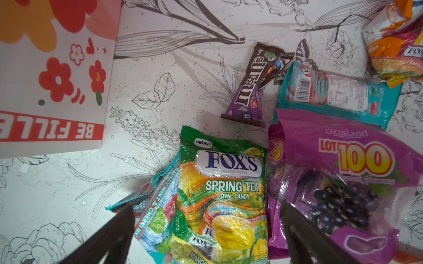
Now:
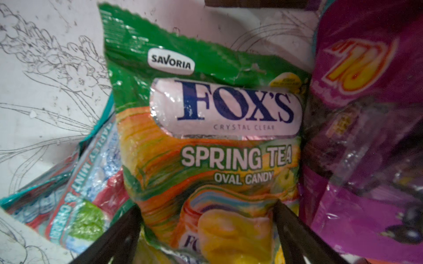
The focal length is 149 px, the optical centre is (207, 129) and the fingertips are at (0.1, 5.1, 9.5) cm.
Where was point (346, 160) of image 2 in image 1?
[282, 189]
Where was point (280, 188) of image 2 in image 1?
[255, 205]
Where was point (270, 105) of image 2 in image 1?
[245, 162]
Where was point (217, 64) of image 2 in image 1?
[221, 144]
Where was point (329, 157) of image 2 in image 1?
[276, 188]
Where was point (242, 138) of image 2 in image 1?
[232, 177]
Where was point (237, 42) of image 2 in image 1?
[234, 132]
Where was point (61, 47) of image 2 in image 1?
[152, 129]
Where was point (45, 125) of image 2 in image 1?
[131, 167]
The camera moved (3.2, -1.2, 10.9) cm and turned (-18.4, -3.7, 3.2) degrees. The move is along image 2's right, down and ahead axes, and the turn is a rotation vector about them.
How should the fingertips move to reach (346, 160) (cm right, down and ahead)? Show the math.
Match in image 1: (282, 189)
Lens distortion: small
With the camera's turn undone = (282, 189) rotated by (18.4, 3.7, -3.2) degrees = (291, 135)
Parallax in x = 291 - 346 = -55 px
Pixels from centre = 291 - 207 = 84 px
Depth = (focal length * move right - pixels from centre * move ahead) / parallax = (149 * 3.2 - 84 * 10.9) / (-55) = (476.8 - 915.6) / (-55) = -438.8 / (-55) = 8.0 cm
Right of the camera = (x - centre x) * depth / focal length = (346 - 207) * 8.0 / 149 = 7.5 cm
Down from the camera = (y - centre y) * depth / focal length = (160 - 129) * 8.0 / 149 = 1.7 cm
From the fingertips = (right, down, depth) - fingertips = (7.5, 1.7, 8.0) - (0.1, 5.1, 9.5) = (7.4, -3.4, -1.5) cm
Between the fingers? no
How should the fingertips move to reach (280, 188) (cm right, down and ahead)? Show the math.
Match in image 1: (255, 205)
Lens distortion: small, but non-square pixels can throw off triangulation
Estimated depth ≈ 9.0 cm
Right of the camera ≈ 4.4 cm
Down from the camera ≈ 3.3 cm
From the fingertips = (right, down, depth) - fingertips = (4.4, 3.3, 9.0) - (0.1, 5.1, 9.5) = (4.3, -1.8, -0.5) cm
Between the fingers? maybe
